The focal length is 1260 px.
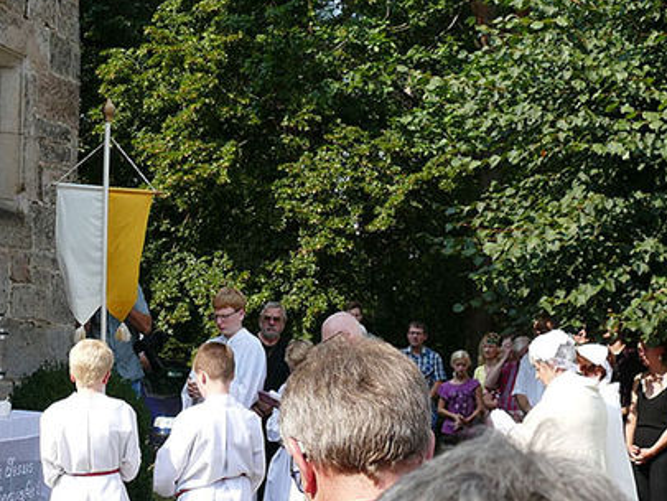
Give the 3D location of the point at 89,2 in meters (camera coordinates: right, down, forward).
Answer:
(-4.04, -4.11, 21.19)

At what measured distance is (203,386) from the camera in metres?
6.26

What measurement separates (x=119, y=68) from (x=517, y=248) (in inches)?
435

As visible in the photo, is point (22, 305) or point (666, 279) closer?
point (666, 279)

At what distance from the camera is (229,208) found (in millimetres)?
18312

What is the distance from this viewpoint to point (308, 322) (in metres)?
17.6

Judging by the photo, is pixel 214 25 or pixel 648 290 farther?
pixel 214 25

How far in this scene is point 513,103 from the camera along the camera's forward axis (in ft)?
31.3

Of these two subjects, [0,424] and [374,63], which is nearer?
[0,424]

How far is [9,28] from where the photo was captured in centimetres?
1000

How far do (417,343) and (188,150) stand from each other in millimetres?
5380

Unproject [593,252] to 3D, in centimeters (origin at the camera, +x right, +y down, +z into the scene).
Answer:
(185, 2, 891)

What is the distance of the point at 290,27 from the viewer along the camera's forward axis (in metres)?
18.4

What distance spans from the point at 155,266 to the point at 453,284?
4.61 m

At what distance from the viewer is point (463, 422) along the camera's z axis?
12.5 metres

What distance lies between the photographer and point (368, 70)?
17532 mm

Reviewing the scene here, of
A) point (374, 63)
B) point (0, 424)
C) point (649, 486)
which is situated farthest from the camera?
point (374, 63)

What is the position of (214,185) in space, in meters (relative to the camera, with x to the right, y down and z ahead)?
(-1.69, -0.92, 18.05)

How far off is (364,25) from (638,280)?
9616 mm

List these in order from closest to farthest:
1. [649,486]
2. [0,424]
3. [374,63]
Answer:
[0,424] → [649,486] → [374,63]

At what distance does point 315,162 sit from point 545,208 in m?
8.73

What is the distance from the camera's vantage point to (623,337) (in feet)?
30.4

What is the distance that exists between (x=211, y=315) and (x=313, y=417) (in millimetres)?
15567
